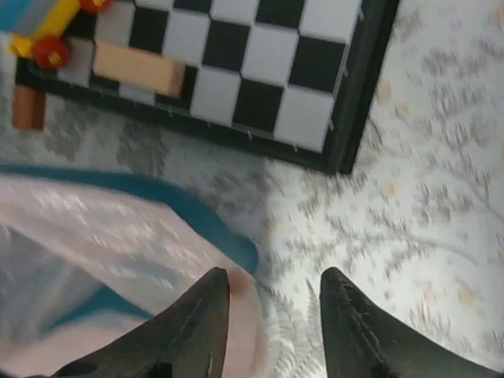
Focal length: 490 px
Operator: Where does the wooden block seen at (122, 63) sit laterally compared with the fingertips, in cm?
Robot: 11.6 cm left
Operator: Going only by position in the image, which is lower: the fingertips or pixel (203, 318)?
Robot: Pixel (203, 318)
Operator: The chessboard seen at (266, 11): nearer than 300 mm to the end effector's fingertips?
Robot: Yes
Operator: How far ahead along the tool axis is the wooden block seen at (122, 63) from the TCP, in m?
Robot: 0.243 m
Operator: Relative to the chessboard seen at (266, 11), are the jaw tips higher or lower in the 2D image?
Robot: Lower
